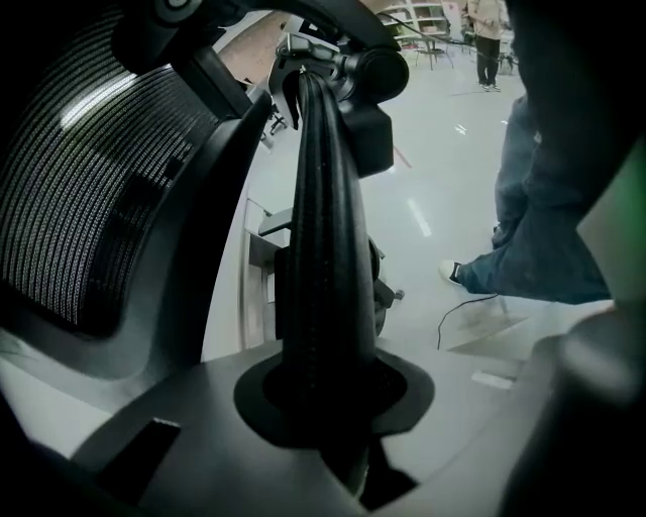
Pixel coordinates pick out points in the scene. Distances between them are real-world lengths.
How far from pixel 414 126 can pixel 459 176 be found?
867 mm

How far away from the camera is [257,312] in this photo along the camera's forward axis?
0.897 metres

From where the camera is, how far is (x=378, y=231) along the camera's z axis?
3.726 feet

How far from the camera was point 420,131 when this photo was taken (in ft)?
3.894

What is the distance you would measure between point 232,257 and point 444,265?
120.7 cm

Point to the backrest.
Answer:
(91, 181)

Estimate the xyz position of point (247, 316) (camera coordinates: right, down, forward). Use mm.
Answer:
(-339, 254, 591)

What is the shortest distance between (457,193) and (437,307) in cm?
87.1

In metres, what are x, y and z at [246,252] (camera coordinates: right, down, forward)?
(-0.389, -0.024, 0.695)

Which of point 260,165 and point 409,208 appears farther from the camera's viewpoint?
point 260,165

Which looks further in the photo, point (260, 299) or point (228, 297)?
point (260, 299)

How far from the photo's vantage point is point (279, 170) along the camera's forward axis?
2.031 meters

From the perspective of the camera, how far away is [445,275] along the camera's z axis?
2.744ft

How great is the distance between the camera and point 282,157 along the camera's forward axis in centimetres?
215.3

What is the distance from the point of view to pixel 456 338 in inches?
27.02

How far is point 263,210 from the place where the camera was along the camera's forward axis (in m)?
0.912

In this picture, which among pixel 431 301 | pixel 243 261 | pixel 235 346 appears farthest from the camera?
pixel 431 301

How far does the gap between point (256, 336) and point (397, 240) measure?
1.137m
